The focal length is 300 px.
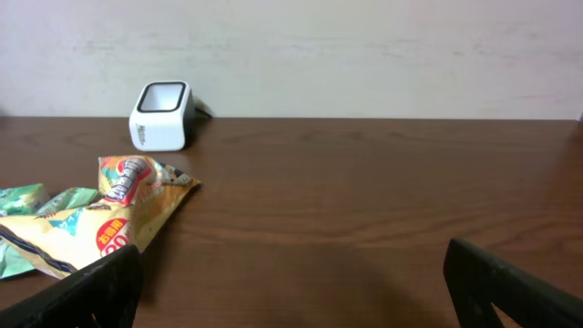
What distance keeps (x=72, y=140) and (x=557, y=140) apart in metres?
0.87

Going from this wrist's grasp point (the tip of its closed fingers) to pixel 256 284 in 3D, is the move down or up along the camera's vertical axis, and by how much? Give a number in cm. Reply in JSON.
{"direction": "down", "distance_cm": 8.0}

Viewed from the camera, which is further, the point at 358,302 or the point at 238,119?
the point at 238,119

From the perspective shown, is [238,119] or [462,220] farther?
[238,119]

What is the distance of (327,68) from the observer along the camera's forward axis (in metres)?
0.57

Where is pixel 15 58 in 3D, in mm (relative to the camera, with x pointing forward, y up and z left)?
(580, 206, 540)

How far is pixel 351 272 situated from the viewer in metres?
0.29

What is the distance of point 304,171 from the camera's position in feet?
1.44

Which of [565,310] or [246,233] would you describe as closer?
[565,310]

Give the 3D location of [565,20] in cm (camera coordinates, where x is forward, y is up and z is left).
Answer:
(51.0, 24.7, -48.0)

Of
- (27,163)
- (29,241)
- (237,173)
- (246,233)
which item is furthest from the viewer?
(27,163)

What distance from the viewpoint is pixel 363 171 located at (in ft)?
1.43

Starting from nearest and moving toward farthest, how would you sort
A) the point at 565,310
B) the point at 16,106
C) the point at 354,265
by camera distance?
the point at 565,310 < the point at 354,265 < the point at 16,106

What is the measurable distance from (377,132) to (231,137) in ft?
0.88

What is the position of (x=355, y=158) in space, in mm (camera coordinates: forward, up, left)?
(468, 6, -106)

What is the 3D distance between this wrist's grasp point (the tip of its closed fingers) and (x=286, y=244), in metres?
0.23

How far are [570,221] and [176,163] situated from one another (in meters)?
0.52

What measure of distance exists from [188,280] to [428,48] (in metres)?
0.55

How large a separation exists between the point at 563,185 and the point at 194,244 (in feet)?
1.60

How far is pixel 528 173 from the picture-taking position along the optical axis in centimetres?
42.5

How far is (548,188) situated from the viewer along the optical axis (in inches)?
15.53

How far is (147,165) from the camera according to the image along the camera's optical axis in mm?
314

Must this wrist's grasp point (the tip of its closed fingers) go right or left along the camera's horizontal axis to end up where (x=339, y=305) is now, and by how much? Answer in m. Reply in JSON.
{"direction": "right", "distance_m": 0.044}

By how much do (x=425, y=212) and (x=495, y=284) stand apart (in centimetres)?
30.9

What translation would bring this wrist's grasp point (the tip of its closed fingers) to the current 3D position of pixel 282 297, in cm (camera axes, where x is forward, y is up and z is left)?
(17.0, -8.6, 0.5)

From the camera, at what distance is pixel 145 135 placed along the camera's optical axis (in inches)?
18.89

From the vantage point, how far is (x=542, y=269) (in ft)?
0.93
